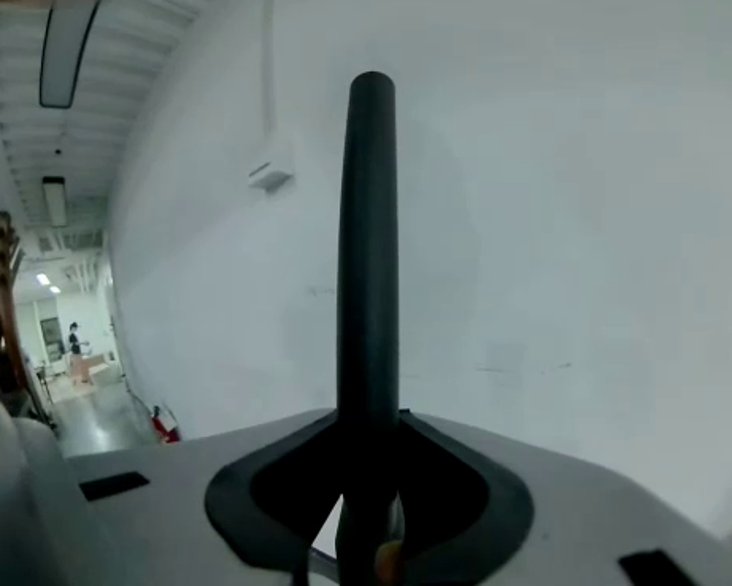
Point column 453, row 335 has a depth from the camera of 321 millimeters.
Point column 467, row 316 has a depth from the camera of 307 millimeters.
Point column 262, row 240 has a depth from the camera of 483 millimeters.
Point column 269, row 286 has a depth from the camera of 492 millimeters.
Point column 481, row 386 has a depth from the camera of 309 millimeters.
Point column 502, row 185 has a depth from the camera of 256 millimeters.
